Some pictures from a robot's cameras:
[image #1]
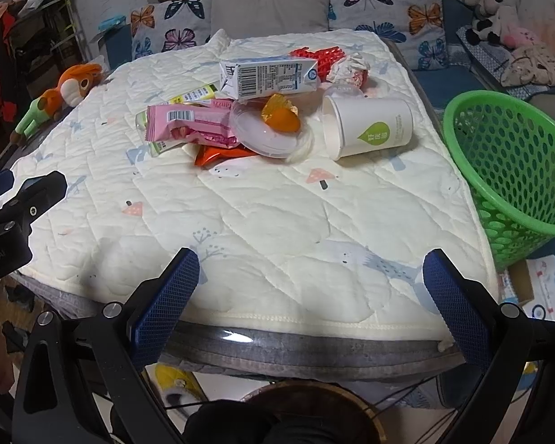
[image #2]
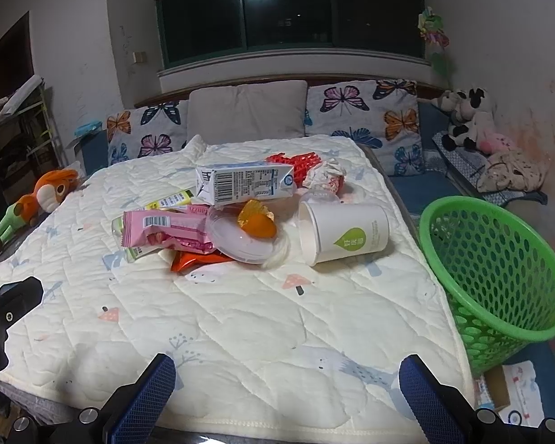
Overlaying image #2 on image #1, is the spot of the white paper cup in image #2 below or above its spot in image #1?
Below
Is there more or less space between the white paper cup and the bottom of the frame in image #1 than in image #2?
More
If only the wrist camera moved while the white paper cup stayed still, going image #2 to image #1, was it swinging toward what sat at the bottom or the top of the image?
The bottom
